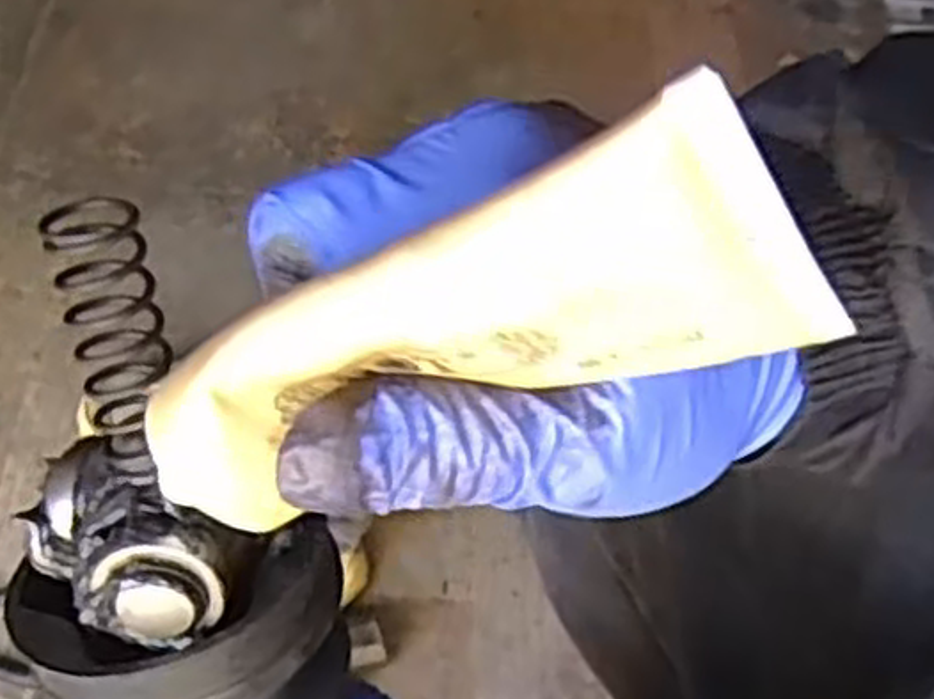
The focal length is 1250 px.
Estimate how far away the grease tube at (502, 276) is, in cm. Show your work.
Edges: (172, 503), (770, 173)
Real size ≈ 12.2 cm
Apparent size = √((770 − 172)² + (503 − 173)²) = 683 px
Distance from the camera = focal length × real size / apparent size = 1250 × 12.2 / 683 = 22.3 cm
